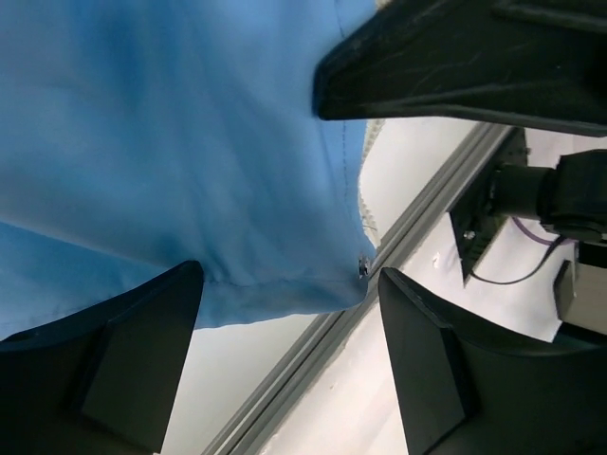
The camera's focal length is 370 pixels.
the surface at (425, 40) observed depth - 2.8in
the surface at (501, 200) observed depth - 17.6in
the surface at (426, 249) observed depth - 15.5in
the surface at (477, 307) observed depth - 20.4in
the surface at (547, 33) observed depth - 3.1in
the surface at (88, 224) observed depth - 5.5in
